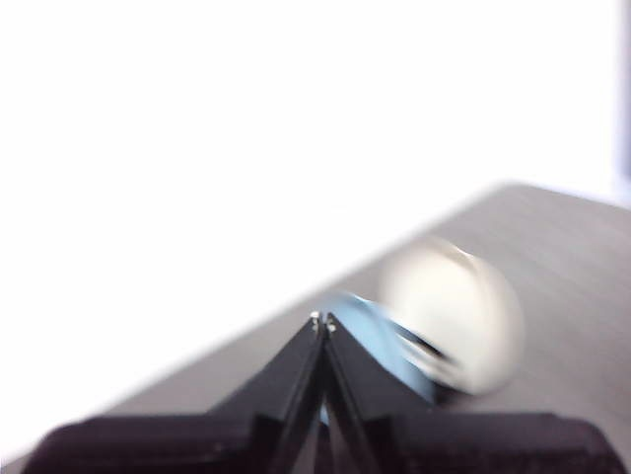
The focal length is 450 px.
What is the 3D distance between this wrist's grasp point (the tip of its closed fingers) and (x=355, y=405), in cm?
5.1

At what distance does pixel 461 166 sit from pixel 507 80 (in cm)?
20.6

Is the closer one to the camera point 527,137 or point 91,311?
point 91,311

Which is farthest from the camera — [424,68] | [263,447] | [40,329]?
[424,68]

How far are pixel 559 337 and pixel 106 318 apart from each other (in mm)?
720

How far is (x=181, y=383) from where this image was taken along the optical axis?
2.613 ft

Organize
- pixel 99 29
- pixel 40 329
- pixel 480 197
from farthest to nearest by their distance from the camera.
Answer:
pixel 480 197
pixel 40 329
pixel 99 29

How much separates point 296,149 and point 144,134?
259mm

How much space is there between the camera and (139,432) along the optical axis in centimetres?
5.5

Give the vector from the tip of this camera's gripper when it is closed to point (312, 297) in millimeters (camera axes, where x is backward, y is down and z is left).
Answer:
(-791, 97, 22)

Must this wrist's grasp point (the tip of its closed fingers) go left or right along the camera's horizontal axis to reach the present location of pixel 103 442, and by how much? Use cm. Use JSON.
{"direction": "left", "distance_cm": 2.6}

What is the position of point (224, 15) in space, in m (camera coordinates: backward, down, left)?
(-0.685, -0.338, 0.150)

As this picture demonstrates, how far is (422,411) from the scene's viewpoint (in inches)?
3.06

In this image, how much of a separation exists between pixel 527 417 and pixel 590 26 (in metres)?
1.25

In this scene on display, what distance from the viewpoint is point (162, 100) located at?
27.02 inches

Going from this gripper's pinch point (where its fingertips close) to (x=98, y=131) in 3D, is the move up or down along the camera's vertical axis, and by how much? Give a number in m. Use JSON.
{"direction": "up", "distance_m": 0.182}

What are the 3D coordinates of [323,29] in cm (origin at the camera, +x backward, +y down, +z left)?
(-76.0, -35.2, -0.2)

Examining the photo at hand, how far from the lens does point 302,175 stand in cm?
84.4

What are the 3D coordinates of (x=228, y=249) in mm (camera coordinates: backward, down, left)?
(-831, 22, 176)

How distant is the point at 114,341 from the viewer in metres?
0.78

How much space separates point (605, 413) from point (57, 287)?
2.586 ft

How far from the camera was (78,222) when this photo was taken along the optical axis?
68.5 cm

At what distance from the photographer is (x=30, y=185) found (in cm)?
63.9

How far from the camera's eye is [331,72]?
2.606 feet

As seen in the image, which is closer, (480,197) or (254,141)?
(254,141)

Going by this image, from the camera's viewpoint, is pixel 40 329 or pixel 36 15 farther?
pixel 40 329

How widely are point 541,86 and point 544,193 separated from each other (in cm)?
24.9
